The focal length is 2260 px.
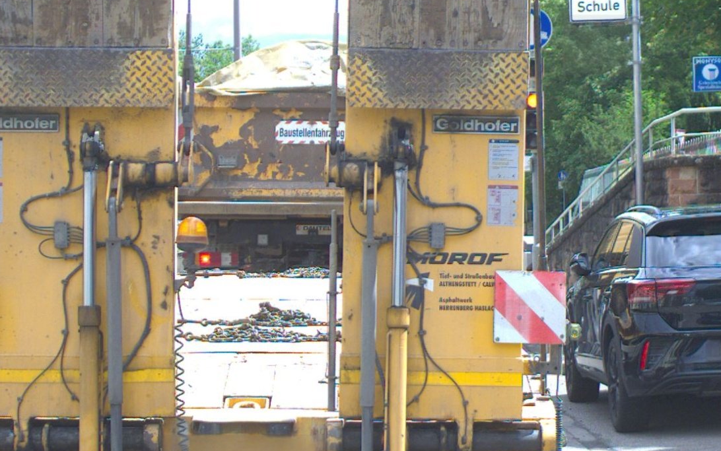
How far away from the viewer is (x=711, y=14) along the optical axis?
2640 cm

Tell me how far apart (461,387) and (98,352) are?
144 centimetres

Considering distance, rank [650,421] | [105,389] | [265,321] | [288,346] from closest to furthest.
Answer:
[105,389] → [288,346] → [265,321] → [650,421]

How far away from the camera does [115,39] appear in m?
8.84

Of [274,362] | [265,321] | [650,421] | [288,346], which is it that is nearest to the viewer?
[274,362]

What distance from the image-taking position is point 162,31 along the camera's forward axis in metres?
8.86

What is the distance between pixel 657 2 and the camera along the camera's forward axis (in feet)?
90.4

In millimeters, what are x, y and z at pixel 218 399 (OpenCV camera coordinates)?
(-599, 728, 9539)

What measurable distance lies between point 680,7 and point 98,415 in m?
18.3

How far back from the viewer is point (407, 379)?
887cm

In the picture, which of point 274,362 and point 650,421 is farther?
point 650,421

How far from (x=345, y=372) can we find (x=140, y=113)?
1.72 m

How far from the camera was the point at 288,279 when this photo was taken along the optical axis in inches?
680

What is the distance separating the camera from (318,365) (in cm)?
1045

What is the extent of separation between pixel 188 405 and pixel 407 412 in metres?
0.89

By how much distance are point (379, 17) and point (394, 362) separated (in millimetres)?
1350

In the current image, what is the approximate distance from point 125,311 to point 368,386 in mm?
1050

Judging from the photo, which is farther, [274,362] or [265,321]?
[265,321]

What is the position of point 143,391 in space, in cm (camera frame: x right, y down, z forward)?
(-86, 66, 900)

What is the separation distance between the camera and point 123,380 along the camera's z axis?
29.6 ft

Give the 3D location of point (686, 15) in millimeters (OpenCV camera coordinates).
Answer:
(3831, -2448, 26632)

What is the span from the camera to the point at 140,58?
29.0 ft
